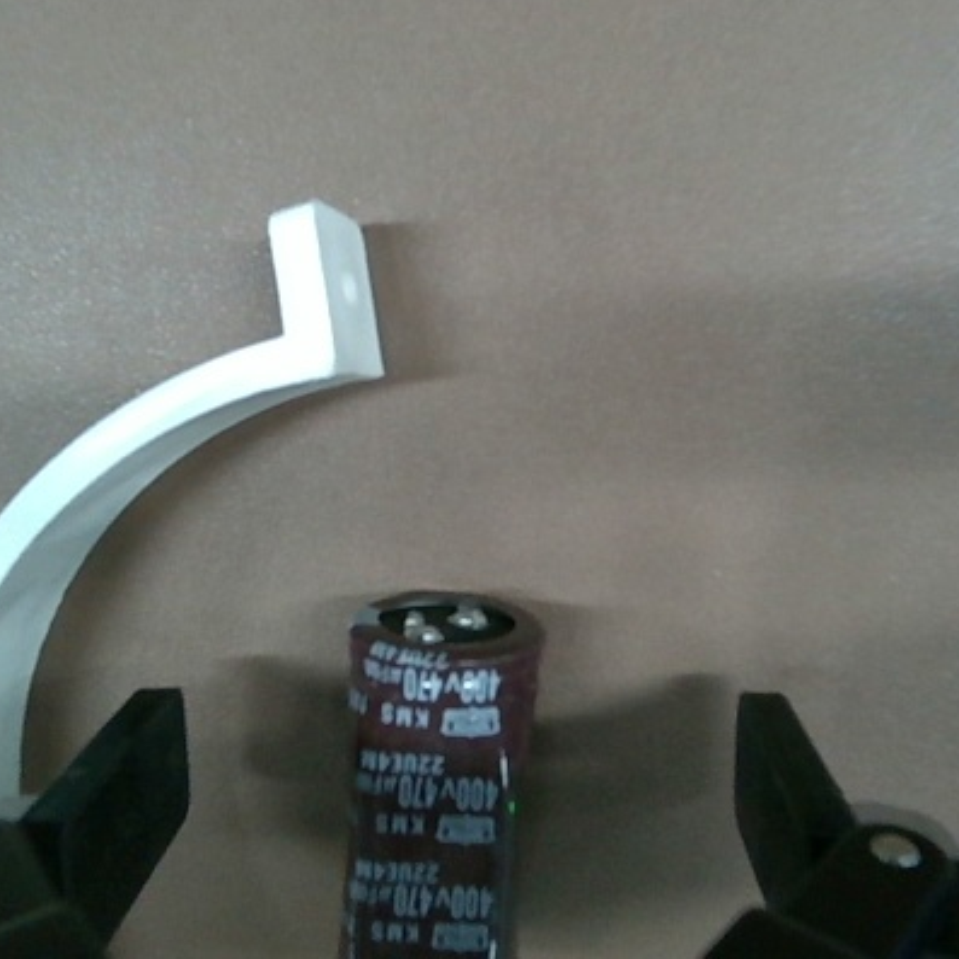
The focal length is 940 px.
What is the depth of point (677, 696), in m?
0.156
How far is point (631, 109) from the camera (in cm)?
15.0
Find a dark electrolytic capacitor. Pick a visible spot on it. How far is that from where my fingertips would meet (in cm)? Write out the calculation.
Where the fingertips would meet: at (461, 743), depth ≈ 16.4 cm
Dark electrolytic capacitor: at (445, 663), depth ≈ 12.9 cm
Ahead = object depth - fingertip depth = 12.9 - 16.4 = -3.5 cm
Right of the fingertips ≈ 0.0 cm
Down from the fingertips ≈ -2.5 cm
Straight-line distance = √(ahead² + right² + down²) = √((-3.5)² + 0.0² + (-2.5)²) = 4.3 cm
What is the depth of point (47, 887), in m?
0.092
